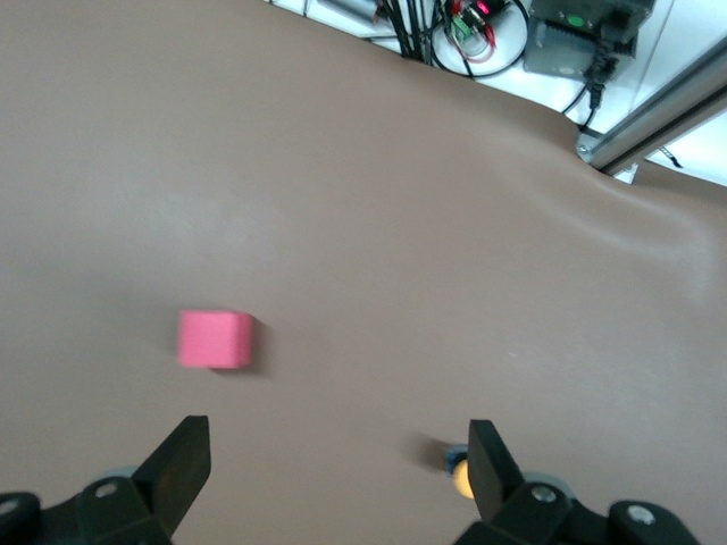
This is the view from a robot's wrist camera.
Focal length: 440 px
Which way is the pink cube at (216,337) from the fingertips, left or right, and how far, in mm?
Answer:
It comes to 153 millimetres to the left.
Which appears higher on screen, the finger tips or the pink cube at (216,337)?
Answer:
In the picture, the pink cube at (216,337) appears higher than the finger tips.
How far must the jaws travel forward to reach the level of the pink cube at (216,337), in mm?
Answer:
309 millimetres.
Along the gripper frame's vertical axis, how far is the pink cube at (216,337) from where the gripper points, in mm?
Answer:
It's 30 millimetres down.
